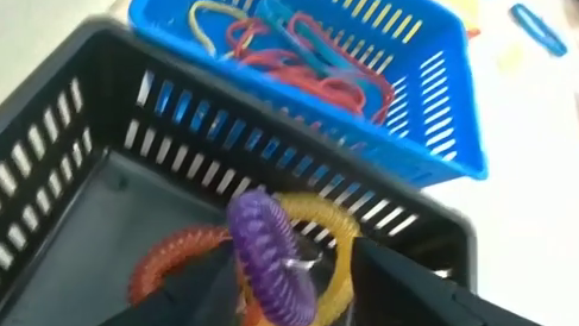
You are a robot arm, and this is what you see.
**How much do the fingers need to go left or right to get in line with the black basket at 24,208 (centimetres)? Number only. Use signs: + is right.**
-8.4

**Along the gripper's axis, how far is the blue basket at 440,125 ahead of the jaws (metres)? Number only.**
0.093

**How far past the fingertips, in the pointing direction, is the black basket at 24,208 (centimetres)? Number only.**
1.2

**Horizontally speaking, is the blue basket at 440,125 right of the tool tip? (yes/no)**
yes

